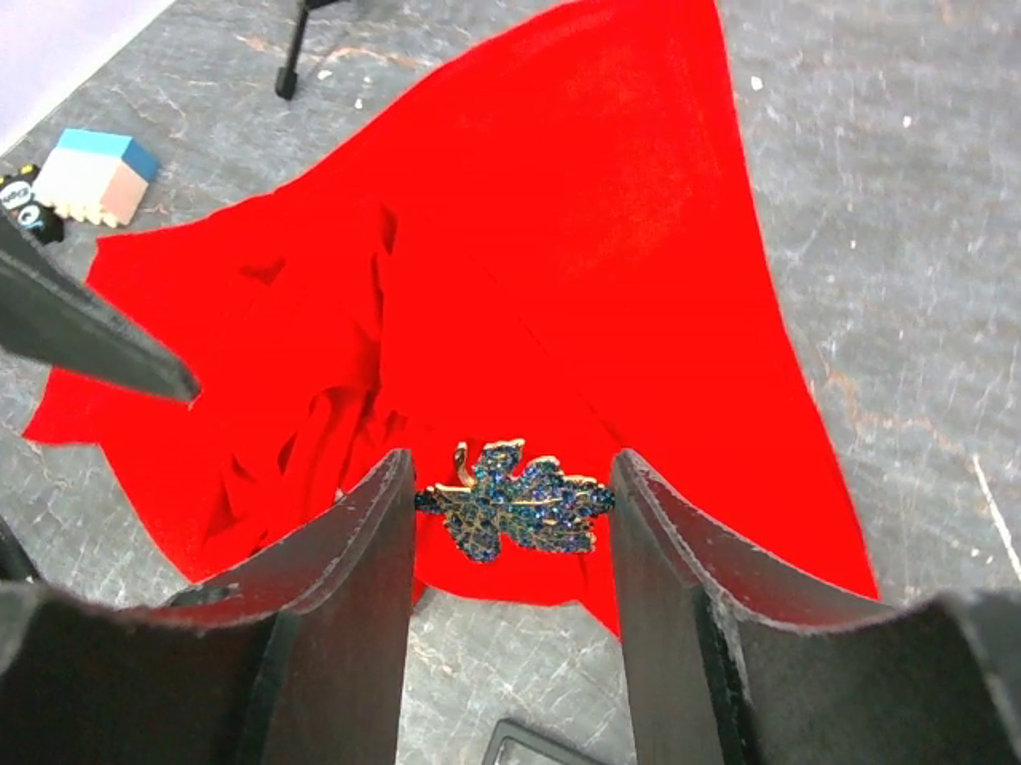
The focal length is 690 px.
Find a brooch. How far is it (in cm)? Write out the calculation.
Position in the image: (538, 506)
Edges: (462, 480), (591, 550)
Apparent size = √((591 − 462)² + (550 − 480)²) = 147 px
True size ≈ 3.1 cm
Depth = focal length × true size / apparent size = 690 × 3.1 / 147 = 14.6 cm
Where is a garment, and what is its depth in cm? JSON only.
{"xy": [495, 286], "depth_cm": 42.1}
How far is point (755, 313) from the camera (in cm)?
40.2
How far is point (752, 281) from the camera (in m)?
0.410
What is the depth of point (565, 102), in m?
0.476
